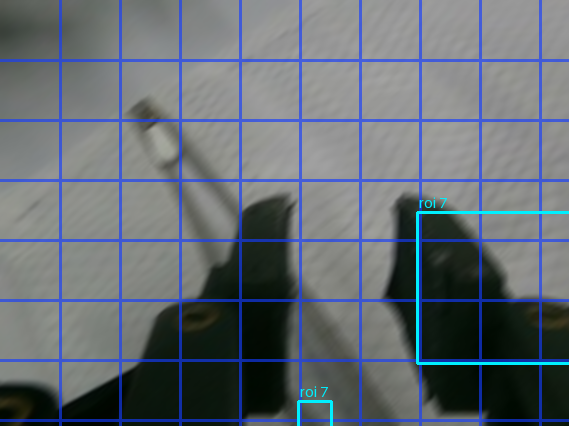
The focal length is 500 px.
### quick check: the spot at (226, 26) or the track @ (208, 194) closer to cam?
track @ (208, 194)

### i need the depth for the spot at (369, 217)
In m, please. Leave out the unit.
0.183

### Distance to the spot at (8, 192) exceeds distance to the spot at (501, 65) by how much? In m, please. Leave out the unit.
0.037

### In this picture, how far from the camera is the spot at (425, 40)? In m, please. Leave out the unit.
0.218

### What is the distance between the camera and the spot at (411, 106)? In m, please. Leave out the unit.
0.204

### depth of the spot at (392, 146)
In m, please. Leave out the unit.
0.197

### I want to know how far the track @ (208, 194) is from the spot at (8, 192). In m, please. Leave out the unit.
0.101

